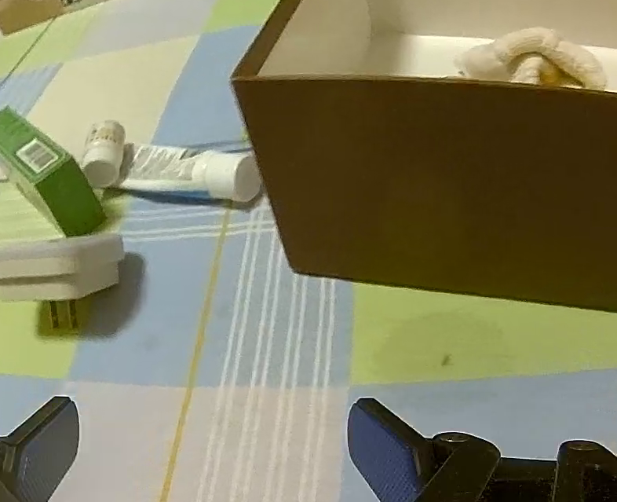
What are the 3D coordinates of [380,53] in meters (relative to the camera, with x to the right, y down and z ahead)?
(0.058, -0.150, 0.431)

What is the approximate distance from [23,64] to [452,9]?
0.437m

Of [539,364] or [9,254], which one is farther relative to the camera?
[9,254]

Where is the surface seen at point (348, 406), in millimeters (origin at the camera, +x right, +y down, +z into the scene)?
(19, 68, 254)

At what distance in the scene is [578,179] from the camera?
0.684 ft

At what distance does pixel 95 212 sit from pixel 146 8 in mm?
327

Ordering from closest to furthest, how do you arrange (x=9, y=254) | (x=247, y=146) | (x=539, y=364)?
1. (x=539, y=364)
2. (x=9, y=254)
3. (x=247, y=146)

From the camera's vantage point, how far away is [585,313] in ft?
0.860

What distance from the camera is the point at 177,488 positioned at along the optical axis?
237 mm

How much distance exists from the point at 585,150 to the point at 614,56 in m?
0.260

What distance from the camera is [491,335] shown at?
0.869 feet

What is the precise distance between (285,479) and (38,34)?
0.589 m

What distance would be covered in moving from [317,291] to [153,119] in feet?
0.714

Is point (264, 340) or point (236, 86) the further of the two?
point (264, 340)

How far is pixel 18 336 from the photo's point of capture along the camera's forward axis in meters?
0.309

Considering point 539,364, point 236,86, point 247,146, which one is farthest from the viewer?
point 247,146

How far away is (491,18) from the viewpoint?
0.410 metres

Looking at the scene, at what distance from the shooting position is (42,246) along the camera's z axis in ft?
0.904

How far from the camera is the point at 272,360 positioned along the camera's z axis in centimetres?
27.6

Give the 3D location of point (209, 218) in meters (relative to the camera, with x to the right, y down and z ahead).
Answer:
(-0.059, -0.020, 0.349)

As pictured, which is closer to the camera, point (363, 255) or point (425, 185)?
point (425, 185)

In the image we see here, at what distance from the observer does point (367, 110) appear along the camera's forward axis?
0.214m

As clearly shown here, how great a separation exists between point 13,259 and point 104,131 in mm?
135
